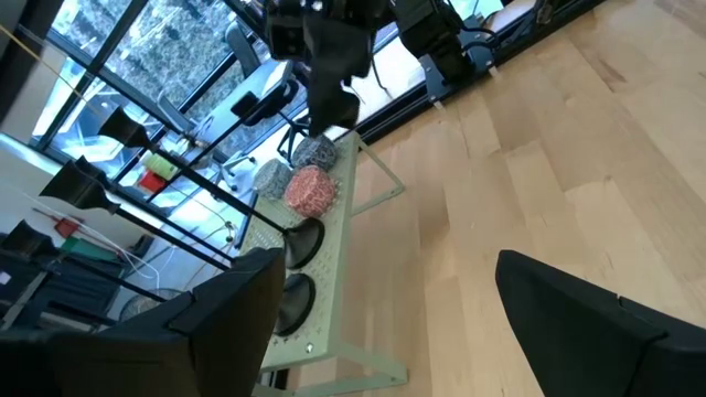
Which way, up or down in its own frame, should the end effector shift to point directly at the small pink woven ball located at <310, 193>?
Down
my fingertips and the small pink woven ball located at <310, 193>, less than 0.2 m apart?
No
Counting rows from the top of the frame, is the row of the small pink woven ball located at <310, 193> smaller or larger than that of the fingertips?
Smaller
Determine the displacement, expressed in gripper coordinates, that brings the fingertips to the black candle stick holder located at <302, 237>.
Left: 0.074 m, down: 0.128 m, forward: 0.285 m
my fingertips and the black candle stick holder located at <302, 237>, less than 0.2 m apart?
No
